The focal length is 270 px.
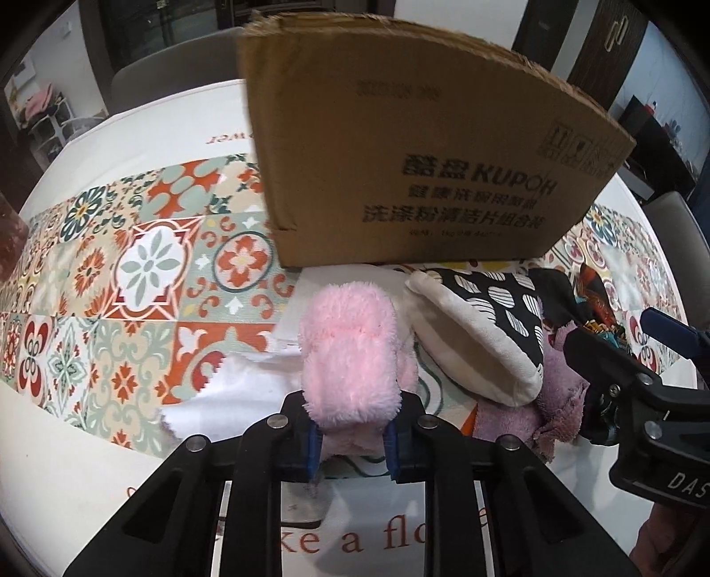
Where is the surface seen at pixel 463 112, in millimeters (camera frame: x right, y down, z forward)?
(46, -78, 86)

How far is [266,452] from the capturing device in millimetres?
62

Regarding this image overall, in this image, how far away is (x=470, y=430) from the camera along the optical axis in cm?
15.4

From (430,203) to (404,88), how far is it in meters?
0.070

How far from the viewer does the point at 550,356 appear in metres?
0.142

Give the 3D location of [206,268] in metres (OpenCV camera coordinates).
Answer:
(-0.112, -0.026, 0.188)

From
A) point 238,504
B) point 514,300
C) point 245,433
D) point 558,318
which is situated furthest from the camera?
point 558,318

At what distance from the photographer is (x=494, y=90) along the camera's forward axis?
2.91 inches

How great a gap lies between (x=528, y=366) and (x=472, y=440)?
6.4 cm

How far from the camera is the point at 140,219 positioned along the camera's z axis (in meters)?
0.206

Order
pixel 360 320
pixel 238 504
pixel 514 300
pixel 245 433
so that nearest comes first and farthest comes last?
1. pixel 238 504
2. pixel 245 433
3. pixel 360 320
4. pixel 514 300

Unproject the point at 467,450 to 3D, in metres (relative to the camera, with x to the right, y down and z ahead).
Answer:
(0.032, 0.040, 0.062)

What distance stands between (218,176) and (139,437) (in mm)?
245

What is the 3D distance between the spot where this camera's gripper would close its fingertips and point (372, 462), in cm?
6.4

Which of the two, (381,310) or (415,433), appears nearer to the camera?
(415,433)

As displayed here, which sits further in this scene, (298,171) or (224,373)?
(224,373)

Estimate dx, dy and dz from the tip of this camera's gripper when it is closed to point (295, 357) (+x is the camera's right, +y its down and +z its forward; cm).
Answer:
(-3.3, -0.2, 2.9)

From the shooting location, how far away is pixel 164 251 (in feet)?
0.633

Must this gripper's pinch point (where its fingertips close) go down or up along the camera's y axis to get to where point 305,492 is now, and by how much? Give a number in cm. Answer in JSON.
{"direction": "down", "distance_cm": 7.1}

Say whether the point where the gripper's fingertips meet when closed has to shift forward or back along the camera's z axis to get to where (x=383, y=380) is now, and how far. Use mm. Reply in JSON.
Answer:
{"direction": "back", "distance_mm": 49}

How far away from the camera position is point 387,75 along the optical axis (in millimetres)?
72

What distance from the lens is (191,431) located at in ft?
0.376

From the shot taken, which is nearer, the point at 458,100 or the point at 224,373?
the point at 458,100

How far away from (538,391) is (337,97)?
0.164 m

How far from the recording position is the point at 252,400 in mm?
138

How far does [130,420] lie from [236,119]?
1.205 feet

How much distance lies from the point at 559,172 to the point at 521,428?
158 millimetres
